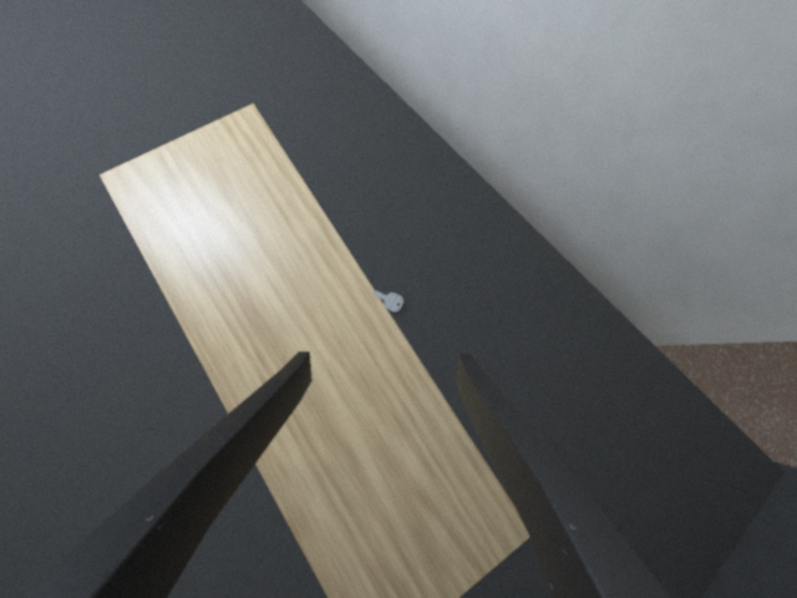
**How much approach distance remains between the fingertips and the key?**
Projected onto the approach axis, the distance from the fingertips to the key comes to 21.2 cm.

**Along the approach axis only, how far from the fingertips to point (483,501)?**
The forward offset of point (483,501) from the gripper's fingertips along the gripper's axis is 11.6 cm.

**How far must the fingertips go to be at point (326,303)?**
The Euclidean distance from the gripper fingertips to point (326,303) is 22.8 cm.

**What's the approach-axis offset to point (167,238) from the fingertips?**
The remaining forward travel before the fingers are even with point (167,238) is 23.1 cm.

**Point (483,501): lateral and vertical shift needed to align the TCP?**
Aligning the claw with point (483,501) in the gripper frame takes 11.0 cm to the right and 24.3 cm down.

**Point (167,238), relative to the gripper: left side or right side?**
Aligning the TCP with point (167,238) requires a shift to the left.

